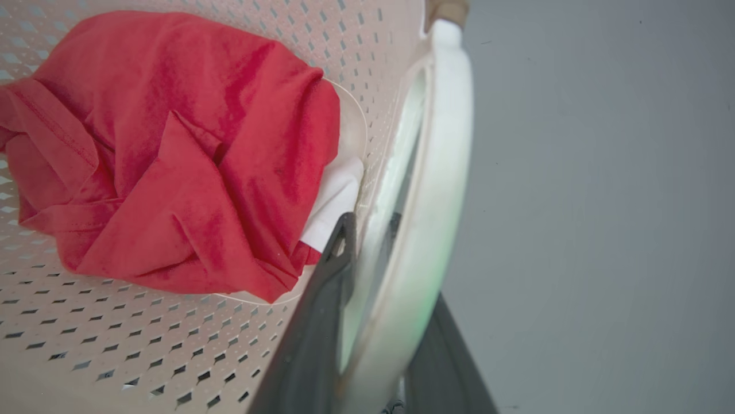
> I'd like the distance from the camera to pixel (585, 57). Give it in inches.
19.4 in
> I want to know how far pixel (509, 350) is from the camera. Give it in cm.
36.7 cm
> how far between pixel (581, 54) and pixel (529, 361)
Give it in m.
0.522 m
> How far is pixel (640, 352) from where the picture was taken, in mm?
365 mm
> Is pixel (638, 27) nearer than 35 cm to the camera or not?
no
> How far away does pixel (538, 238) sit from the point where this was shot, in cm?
39.0 cm
